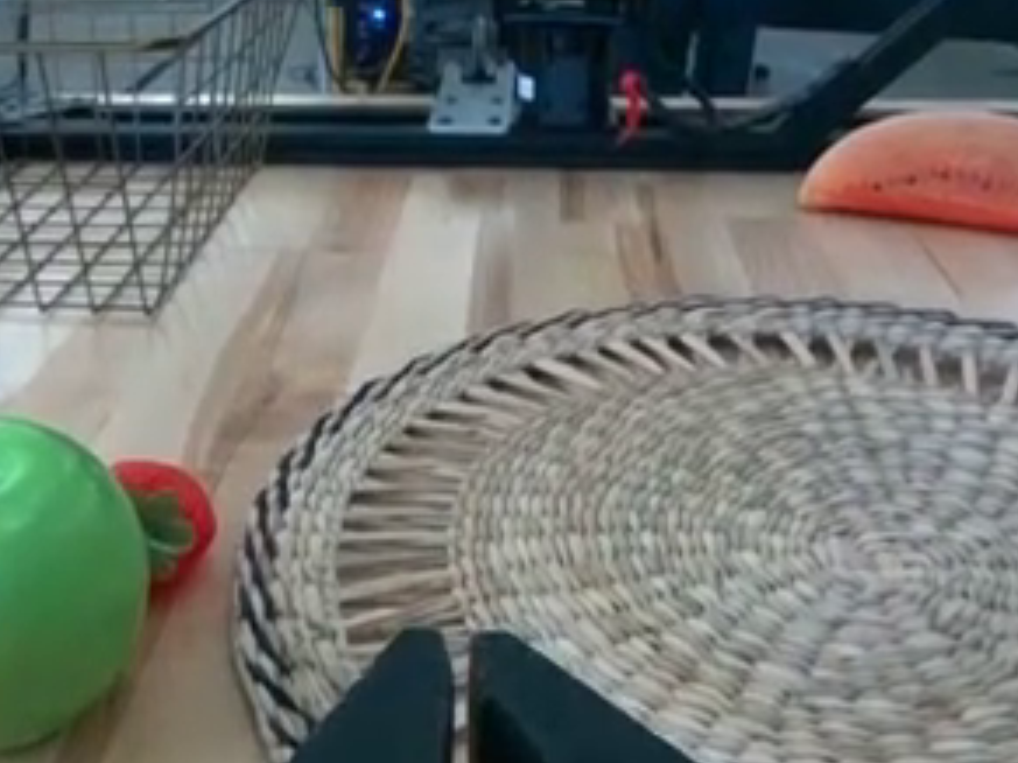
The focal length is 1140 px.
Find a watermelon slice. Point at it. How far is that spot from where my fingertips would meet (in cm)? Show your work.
Where the fingertips would meet: pixel (461, 677), depth ≈ 11.0 cm
Watermelon slice: pixel (970, 169), depth ≈ 51.8 cm
Ahead = object depth - fingertip depth = 51.8 - 11.0 = 40.8 cm
Right of the fingertips ≈ 27.3 cm
Down from the fingertips ≈ -16.2 cm
Distance = √(ahead² + right² + down²) = √(40.8² + 27.3² + (-16.2)²) = 51.7 cm
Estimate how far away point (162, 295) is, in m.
0.483
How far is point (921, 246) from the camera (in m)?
0.500
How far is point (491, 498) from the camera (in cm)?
31.2
